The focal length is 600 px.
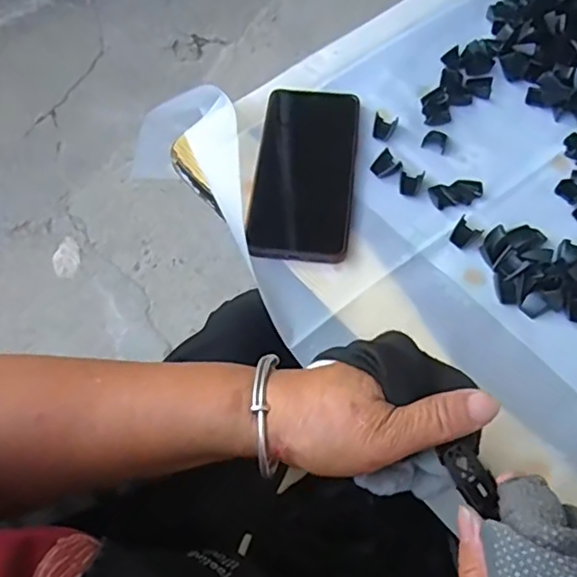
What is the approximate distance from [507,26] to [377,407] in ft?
1.393

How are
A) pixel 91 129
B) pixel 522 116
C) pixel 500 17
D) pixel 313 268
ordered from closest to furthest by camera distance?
1. pixel 313 268
2. pixel 522 116
3. pixel 500 17
4. pixel 91 129

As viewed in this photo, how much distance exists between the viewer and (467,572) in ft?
0.844

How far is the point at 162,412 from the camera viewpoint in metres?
0.288

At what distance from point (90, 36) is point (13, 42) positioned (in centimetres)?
14.8

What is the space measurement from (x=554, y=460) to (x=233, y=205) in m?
0.282

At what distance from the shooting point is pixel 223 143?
0.482m

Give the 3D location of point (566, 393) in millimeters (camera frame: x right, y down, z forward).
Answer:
(179, 68, 384)

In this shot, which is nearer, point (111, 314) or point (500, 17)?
point (500, 17)

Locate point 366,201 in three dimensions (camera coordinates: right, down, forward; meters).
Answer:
(0.060, -0.067, 0.459)

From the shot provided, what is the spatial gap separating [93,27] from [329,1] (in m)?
0.499

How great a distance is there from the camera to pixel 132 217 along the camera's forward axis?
101.6 centimetres

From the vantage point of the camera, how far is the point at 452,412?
0.272 metres

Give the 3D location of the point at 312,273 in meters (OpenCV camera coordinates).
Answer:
(0.018, -0.011, 0.438)

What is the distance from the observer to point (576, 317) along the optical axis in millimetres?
414

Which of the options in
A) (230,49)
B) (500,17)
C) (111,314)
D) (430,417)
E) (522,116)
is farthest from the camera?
(230,49)

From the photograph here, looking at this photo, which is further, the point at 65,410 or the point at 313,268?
the point at 313,268

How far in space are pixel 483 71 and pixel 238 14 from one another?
2.816 ft

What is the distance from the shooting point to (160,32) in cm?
121.7

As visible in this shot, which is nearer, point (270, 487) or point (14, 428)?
point (14, 428)

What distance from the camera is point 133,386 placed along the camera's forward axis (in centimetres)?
29.9

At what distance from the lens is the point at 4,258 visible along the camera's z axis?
3.309 ft

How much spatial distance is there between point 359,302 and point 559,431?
151 mm
